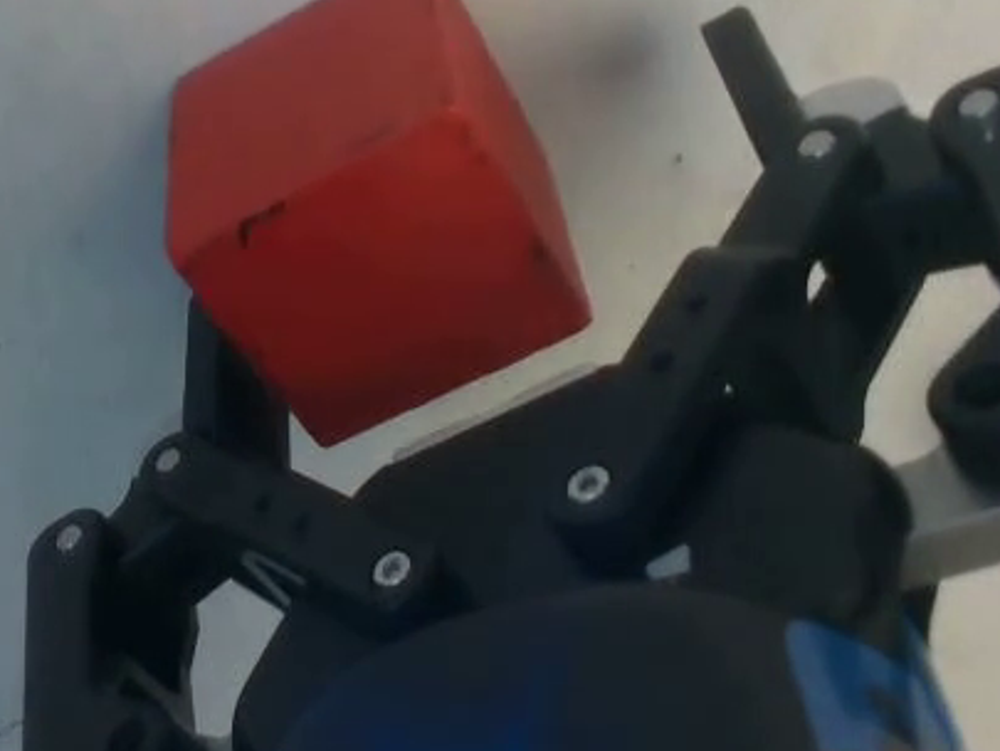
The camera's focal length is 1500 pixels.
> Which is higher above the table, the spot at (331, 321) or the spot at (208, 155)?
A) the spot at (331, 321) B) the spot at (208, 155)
A)
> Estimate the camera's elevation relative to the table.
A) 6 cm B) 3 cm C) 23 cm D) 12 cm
C)
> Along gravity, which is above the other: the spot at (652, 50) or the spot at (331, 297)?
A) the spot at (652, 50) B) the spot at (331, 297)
B)
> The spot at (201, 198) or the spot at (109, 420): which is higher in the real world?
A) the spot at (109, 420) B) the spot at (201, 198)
B)
